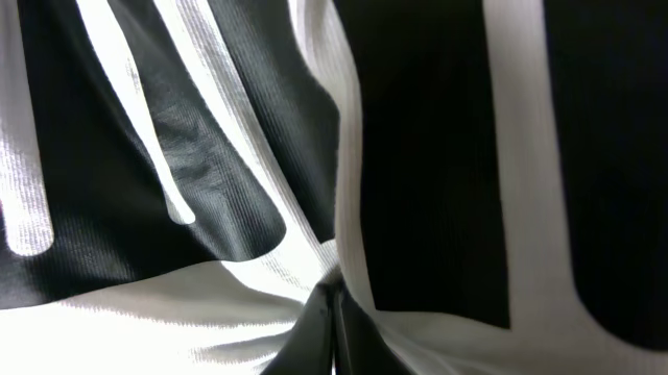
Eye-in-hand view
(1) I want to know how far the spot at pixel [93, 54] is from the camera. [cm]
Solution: 11.3 cm
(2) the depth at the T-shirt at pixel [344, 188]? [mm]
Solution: 112 mm
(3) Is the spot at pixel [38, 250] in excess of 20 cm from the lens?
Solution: Nope
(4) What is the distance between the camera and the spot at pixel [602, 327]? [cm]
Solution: 11.4 cm
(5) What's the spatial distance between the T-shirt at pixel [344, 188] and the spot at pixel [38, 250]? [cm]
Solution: 12.0 cm
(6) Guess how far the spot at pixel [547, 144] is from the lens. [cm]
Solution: 10.3 cm
